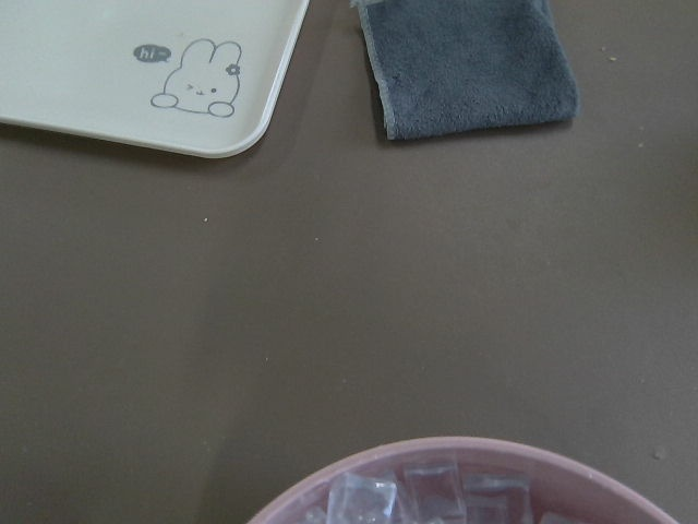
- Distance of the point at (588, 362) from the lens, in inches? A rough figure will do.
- I'd say 11in.
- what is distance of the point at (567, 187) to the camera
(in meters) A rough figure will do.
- 0.31m.
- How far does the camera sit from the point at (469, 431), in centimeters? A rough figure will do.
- Roughly 26cm.
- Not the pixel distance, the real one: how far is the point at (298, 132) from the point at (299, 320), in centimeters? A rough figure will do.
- 13cm or so.
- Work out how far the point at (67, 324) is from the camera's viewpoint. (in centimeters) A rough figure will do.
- 30cm or so.
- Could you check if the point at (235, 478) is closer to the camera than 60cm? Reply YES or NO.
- YES
